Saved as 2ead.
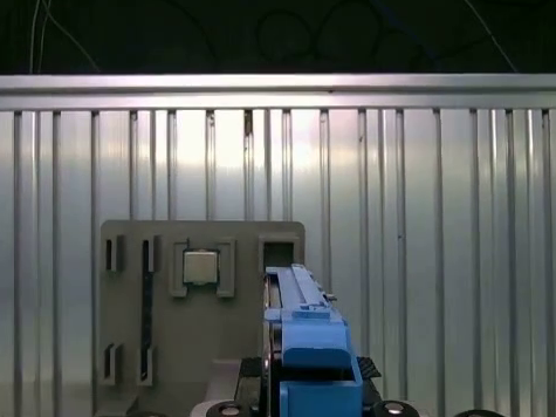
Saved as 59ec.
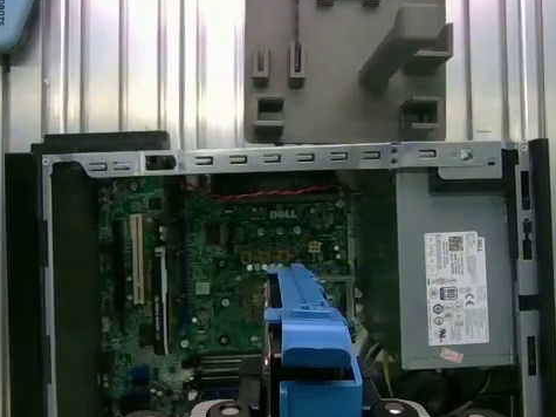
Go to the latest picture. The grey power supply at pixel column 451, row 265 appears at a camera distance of 323 millimetres.
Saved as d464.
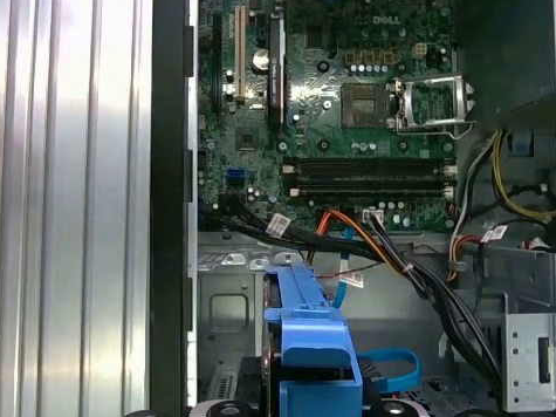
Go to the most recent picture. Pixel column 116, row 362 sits 440 millimetres from the camera.
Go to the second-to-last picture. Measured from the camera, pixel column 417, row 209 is 322 millimetres away.
